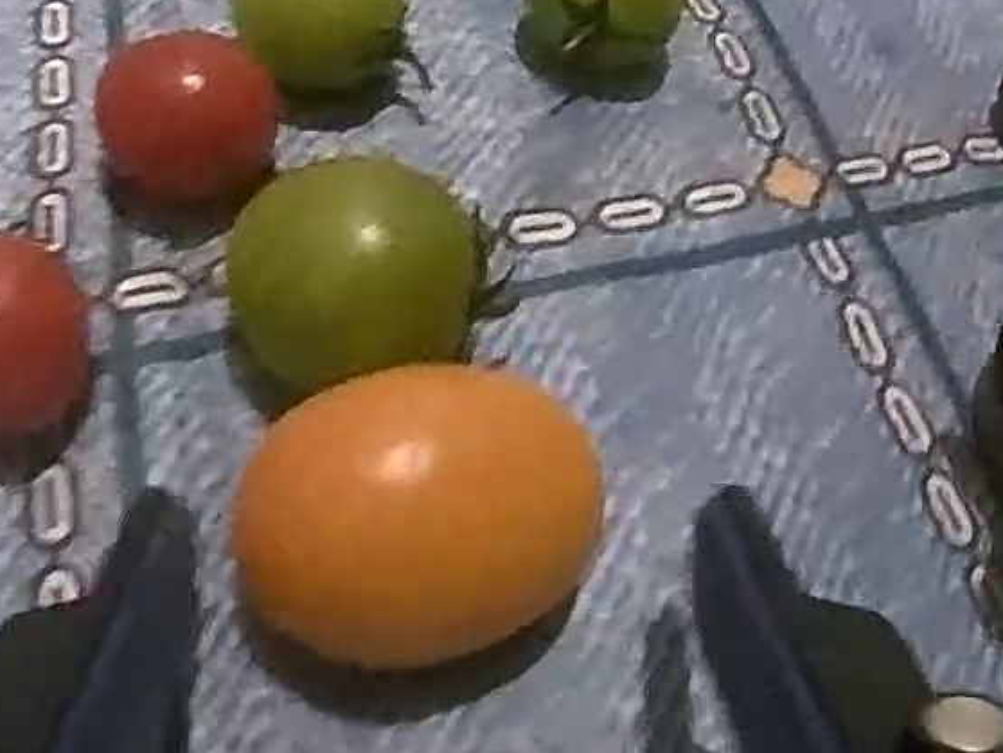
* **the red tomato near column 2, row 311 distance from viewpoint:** 0.132 m
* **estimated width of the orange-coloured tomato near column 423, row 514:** 0.042 m
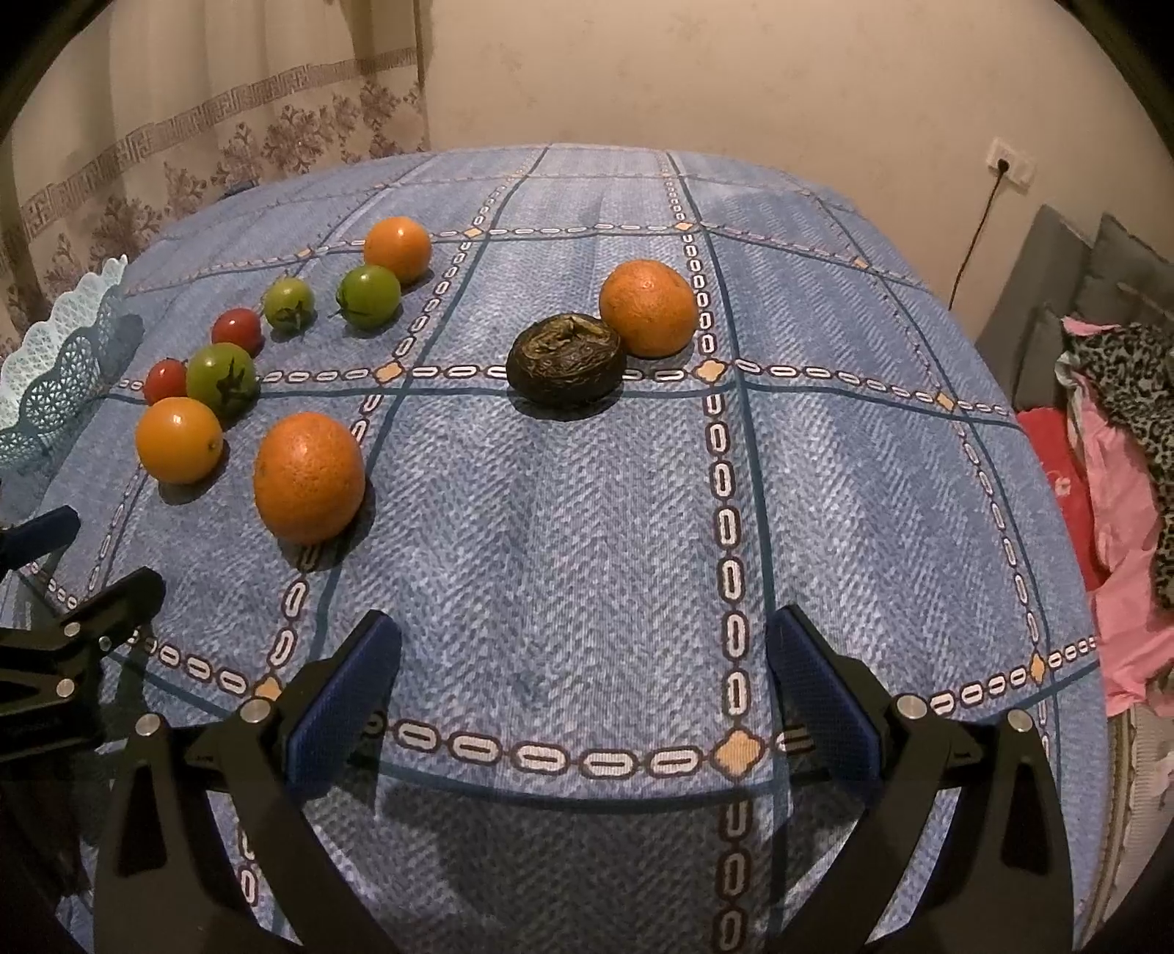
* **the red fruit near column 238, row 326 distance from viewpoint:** 0.165 m
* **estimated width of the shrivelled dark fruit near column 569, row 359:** 0.040 m
